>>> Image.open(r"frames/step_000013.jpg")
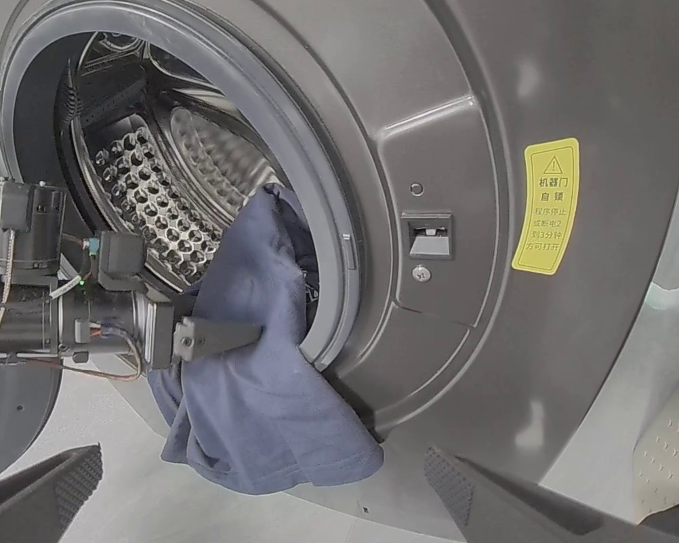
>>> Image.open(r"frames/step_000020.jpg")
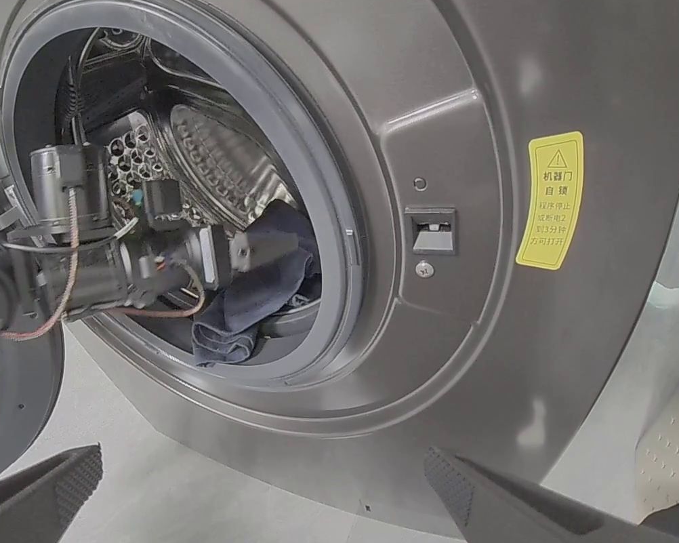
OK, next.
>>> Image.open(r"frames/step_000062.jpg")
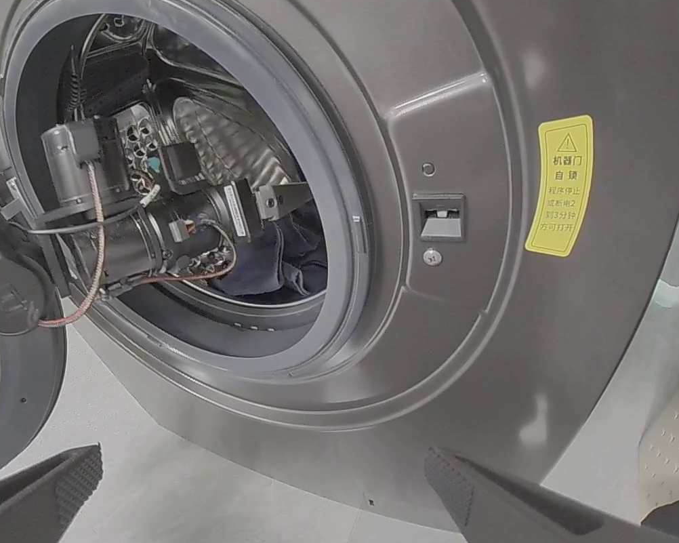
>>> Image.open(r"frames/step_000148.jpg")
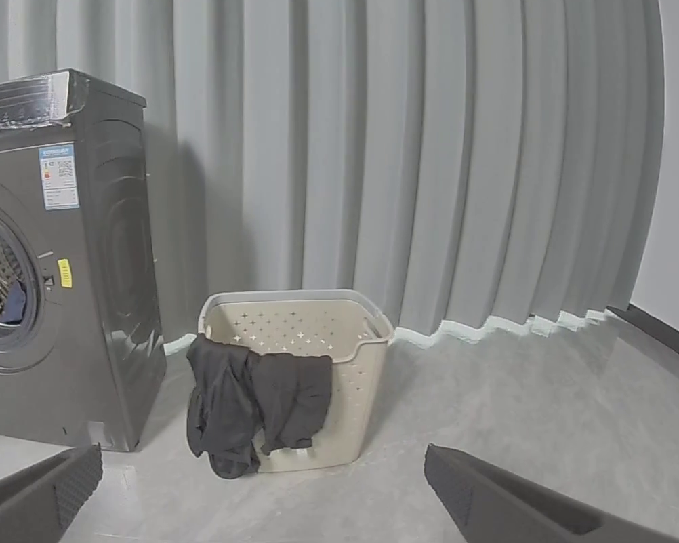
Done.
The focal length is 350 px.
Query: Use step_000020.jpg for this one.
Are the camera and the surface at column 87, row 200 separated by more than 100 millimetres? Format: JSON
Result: {"estimate": true}
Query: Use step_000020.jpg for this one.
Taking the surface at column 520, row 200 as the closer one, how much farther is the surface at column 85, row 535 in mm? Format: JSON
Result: {"estimate_mm": 294}
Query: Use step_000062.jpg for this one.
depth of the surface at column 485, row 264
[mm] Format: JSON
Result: {"estimate_mm": 160}
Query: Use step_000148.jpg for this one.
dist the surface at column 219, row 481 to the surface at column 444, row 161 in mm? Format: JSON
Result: {"estimate_mm": 1183}
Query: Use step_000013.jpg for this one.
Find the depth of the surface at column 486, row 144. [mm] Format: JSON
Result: {"estimate_mm": 123}
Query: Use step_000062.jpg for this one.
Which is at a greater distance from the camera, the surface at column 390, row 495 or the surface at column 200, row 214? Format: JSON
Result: {"estimate": "surface at column 390, row 495"}
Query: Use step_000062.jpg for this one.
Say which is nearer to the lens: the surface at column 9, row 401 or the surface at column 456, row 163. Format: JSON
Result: {"estimate": "surface at column 456, row 163"}
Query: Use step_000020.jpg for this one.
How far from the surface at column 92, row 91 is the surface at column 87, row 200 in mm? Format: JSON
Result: {"estimate_mm": 295}
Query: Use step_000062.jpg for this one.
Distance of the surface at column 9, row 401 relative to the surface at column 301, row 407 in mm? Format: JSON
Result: {"estimate_mm": 354}
